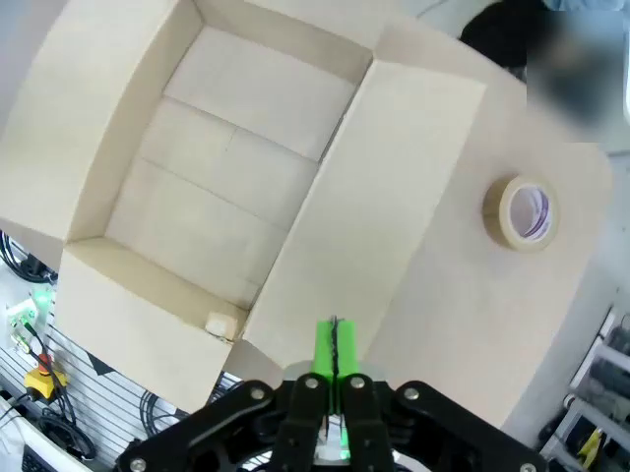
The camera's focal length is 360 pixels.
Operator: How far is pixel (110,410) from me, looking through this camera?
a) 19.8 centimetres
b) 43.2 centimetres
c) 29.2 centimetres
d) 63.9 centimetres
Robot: d
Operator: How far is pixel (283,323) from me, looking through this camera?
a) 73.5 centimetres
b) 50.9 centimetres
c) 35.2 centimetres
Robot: c
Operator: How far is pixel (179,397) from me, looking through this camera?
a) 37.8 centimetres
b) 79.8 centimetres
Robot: a
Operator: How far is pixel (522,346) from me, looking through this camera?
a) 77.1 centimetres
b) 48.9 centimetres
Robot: b
